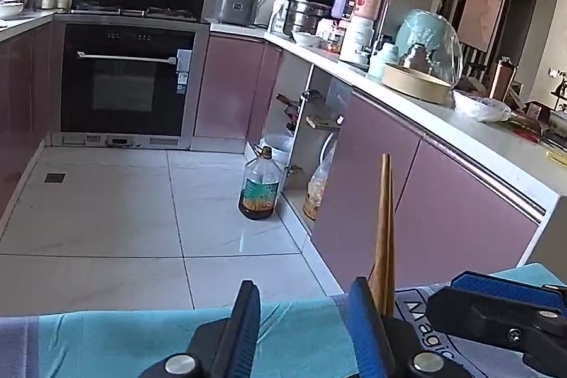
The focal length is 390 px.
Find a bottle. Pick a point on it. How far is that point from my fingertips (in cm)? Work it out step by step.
Where the fingertips would meet: at (300, 291), depth ≈ 13.1 cm
Bottle: at (262, 175), depth ≈ 169.2 cm
Forward = object depth - fingertip depth = 169.2 - 13.1 = 156.1 cm
Right of the fingertips ≈ -16.7 cm
Down from the fingertips ≈ -10.0 cm
Total distance = sqrt(forward^2 + right^2 + down^2) = sqrt(156.1^2 + (-16.7)^2 + (-10.0)^2) = 157.3 cm
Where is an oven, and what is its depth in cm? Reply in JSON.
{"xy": [129, 73], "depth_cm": 188.6}
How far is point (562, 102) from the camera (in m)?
3.738
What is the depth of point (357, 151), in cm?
118.8
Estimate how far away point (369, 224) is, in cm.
111.5
